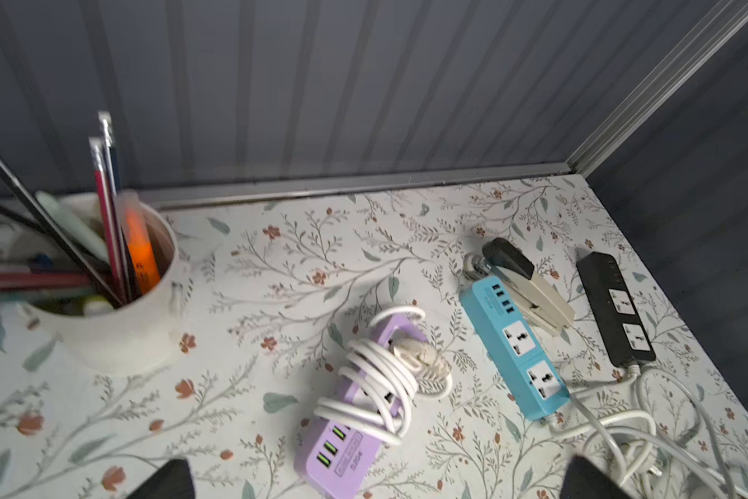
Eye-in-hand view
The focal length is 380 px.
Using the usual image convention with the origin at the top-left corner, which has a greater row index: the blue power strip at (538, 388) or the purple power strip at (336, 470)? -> the purple power strip
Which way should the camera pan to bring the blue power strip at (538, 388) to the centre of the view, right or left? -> right
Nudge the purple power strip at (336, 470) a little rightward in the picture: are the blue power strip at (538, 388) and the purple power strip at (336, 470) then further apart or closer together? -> closer together
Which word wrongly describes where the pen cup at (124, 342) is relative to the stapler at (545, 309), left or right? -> right
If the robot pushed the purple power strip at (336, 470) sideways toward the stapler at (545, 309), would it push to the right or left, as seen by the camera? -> right
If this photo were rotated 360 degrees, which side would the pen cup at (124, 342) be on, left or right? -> left
